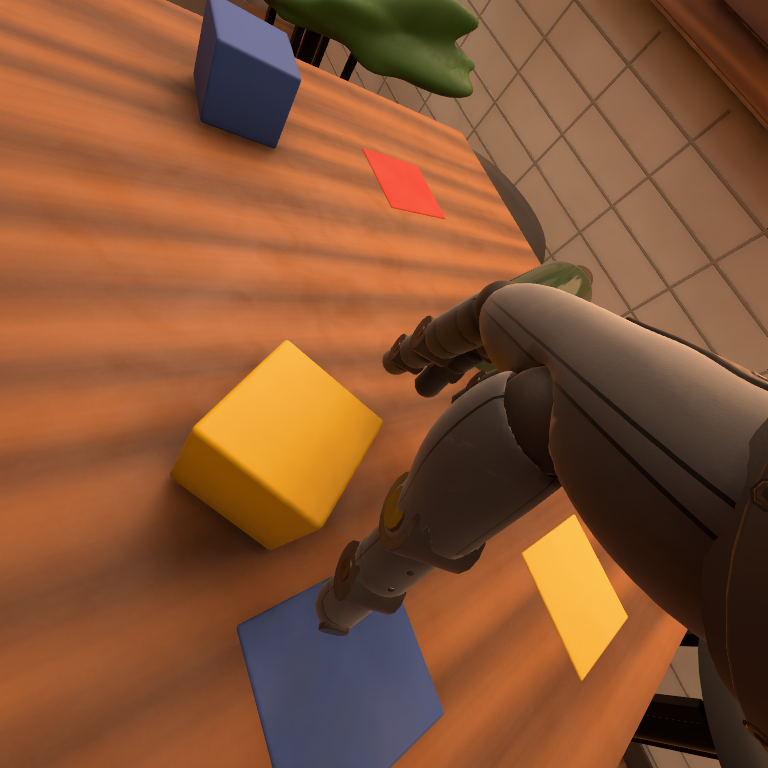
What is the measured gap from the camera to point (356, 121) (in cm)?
39.5

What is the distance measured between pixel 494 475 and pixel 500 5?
1.65 meters

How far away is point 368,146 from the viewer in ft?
1.26

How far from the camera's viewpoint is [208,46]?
249 mm

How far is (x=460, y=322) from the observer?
0.14 m

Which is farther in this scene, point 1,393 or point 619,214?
point 619,214

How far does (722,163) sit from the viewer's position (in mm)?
865

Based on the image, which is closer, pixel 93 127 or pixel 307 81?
pixel 93 127

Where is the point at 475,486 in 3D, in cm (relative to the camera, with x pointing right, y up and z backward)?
(2.0, -2.3, -8.8)

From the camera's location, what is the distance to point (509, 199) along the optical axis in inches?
36.75

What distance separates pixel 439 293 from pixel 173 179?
0.20 metres

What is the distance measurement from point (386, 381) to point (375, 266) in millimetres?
102

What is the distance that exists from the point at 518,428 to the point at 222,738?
5.91 inches

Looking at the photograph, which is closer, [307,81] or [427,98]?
[307,81]

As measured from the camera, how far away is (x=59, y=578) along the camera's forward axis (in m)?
0.13

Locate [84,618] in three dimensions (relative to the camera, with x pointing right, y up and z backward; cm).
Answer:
(-10.0, -7.8, -13.1)

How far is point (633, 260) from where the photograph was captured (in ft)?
3.34

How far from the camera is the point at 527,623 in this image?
0.23 m

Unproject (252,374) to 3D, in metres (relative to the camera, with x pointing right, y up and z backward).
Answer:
(-0.048, 0.003, -0.144)

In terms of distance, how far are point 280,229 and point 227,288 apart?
0.07m

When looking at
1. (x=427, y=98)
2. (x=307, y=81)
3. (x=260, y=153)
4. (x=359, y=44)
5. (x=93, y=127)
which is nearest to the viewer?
(x=93, y=127)

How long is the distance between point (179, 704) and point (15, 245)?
196 millimetres

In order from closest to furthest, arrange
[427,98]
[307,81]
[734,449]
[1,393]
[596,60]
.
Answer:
[734,449] → [1,393] → [307,81] → [596,60] → [427,98]
